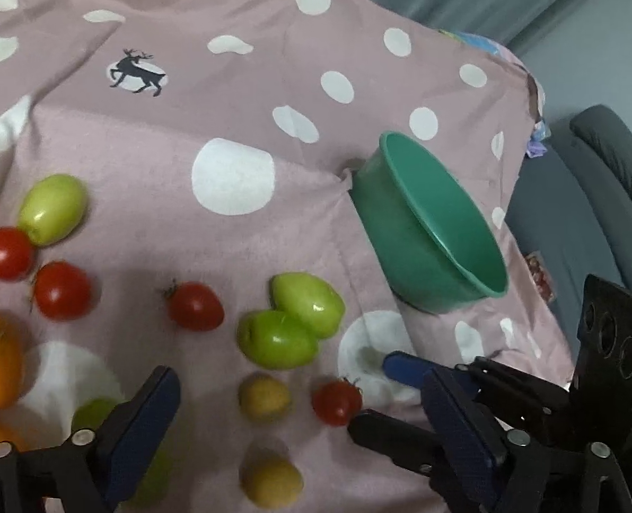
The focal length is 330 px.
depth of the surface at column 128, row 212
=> approx. 18.0 cm
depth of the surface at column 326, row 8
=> approx. 46.4 cm
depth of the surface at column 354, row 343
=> approx. 22.2 cm
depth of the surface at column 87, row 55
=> approx. 22.9 cm
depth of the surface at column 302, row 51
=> approx. 47.8 cm
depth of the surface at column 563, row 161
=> approx. 79.6 cm
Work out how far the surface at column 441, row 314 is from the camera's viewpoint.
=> approx. 30.8 cm
